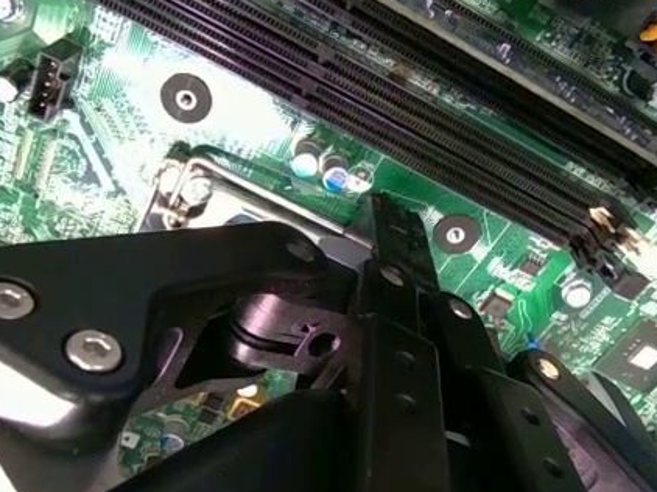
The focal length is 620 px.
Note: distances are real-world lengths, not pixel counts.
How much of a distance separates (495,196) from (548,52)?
0.03 m

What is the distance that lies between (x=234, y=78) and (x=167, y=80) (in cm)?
1.6

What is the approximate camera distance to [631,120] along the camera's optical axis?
5.29 inches

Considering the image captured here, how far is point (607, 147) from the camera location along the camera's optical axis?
0.14m

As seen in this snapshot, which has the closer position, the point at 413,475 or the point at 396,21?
the point at 413,475

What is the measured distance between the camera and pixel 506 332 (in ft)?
0.58

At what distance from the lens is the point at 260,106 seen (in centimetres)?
14.6

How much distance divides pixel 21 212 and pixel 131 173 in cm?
3.4

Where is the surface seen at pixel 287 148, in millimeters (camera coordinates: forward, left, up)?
(151, 10, 24)

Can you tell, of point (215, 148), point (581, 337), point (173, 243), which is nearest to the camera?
point (173, 243)

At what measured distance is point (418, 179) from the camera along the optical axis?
0.507 ft

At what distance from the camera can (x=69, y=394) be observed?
0.07 meters

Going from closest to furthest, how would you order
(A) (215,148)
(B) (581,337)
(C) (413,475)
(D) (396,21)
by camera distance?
(C) (413,475)
(D) (396,21)
(A) (215,148)
(B) (581,337)

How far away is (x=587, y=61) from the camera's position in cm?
13.6

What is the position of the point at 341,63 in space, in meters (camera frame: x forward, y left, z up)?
(0.134, -0.003, 0.039)

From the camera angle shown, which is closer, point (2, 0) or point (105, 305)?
point (105, 305)

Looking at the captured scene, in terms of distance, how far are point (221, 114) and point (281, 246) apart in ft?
0.17

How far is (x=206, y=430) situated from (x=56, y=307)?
0.14m

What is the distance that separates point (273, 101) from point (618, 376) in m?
0.13

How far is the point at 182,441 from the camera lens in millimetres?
204

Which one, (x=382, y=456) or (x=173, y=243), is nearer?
(x=382, y=456)

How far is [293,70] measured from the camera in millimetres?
136

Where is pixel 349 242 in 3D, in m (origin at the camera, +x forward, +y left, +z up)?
(0.141, -0.005, 0.001)
